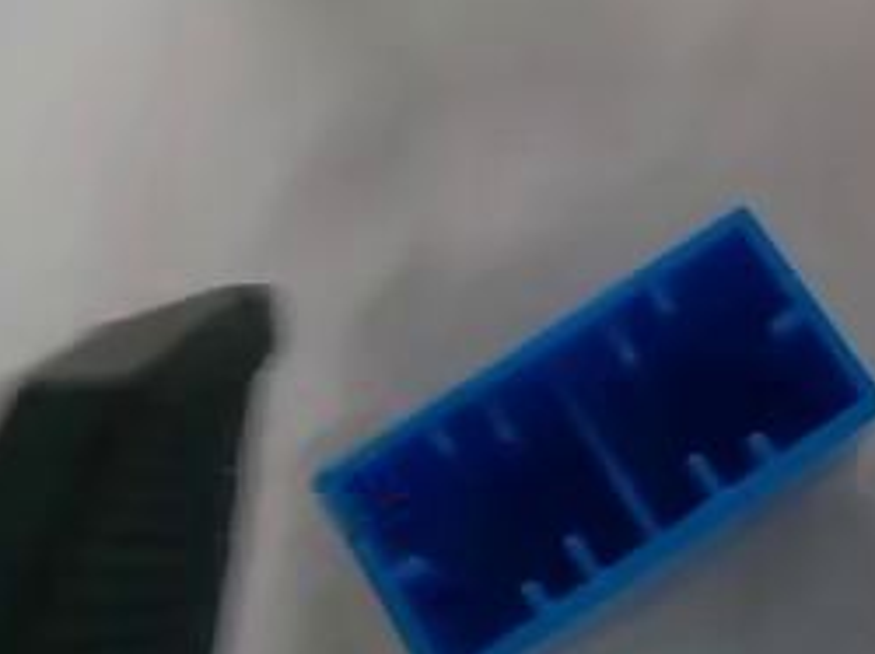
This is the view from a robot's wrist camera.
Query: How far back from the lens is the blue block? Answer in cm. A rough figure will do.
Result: 10
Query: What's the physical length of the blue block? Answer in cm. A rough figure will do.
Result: 3
